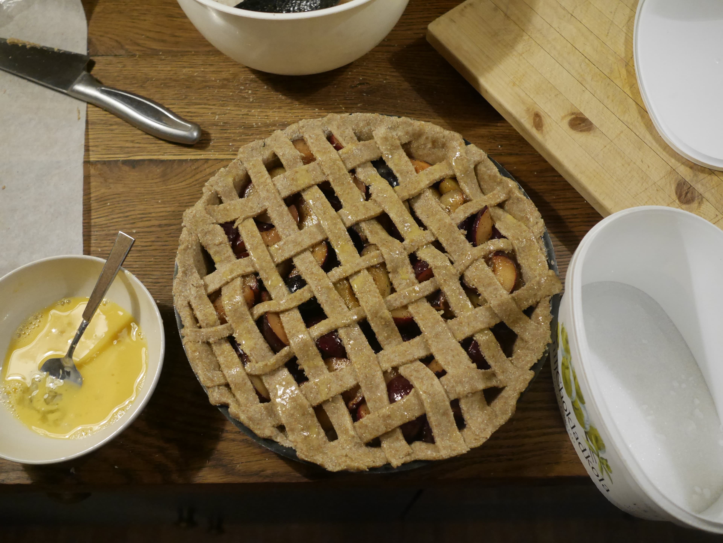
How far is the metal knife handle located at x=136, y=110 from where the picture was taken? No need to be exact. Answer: roughly 62 centimeters
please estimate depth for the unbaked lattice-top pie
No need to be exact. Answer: roughly 50 centimeters
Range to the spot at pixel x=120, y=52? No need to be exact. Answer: roughly 66 centimeters
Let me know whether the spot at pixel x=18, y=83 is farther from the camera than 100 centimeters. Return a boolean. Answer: false
